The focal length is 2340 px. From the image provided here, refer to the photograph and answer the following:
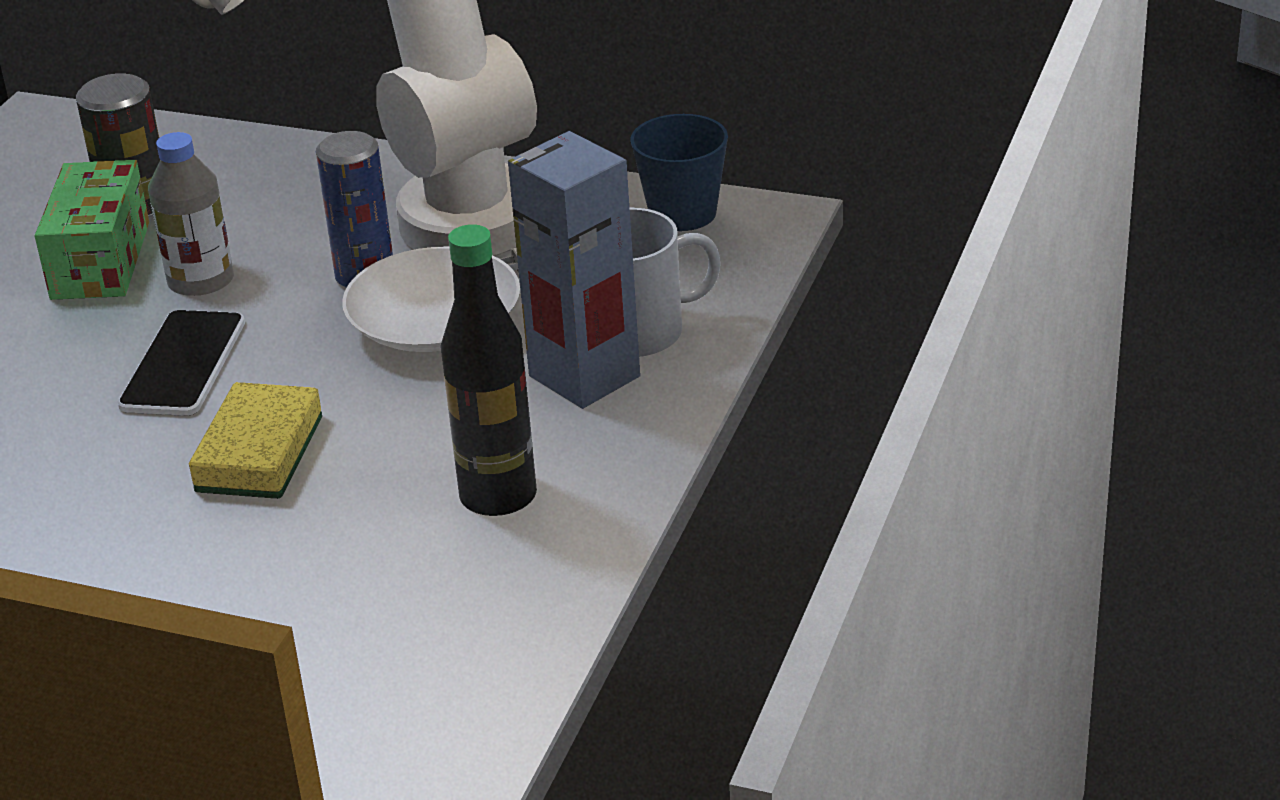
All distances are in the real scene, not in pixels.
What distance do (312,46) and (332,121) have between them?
0.898 ft

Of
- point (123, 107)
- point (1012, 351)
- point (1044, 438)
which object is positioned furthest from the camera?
point (123, 107)

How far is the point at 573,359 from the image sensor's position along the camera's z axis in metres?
1.86

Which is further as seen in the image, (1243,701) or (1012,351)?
(1243,701)

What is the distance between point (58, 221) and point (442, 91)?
1.168 feet

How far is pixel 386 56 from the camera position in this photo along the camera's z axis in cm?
391.8

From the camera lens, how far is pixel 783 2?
400.3cm

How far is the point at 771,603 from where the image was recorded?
273.6 cm

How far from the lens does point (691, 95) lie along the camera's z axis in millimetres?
3751

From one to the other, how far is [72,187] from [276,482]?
0.44m

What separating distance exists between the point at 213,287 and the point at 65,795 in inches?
34.39

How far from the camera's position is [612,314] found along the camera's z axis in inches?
73.22

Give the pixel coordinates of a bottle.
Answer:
[485, 385]

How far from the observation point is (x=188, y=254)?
79.81 inches

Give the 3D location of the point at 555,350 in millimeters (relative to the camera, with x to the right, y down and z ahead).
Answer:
(-68, -40, 1874)

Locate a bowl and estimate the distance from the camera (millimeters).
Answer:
(413, 298), 2022 millimeters

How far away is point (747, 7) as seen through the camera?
4.00m

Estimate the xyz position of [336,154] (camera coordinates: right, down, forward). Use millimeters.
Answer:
(-255, -206, 1970)

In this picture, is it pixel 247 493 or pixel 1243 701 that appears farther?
pixel 1243 701
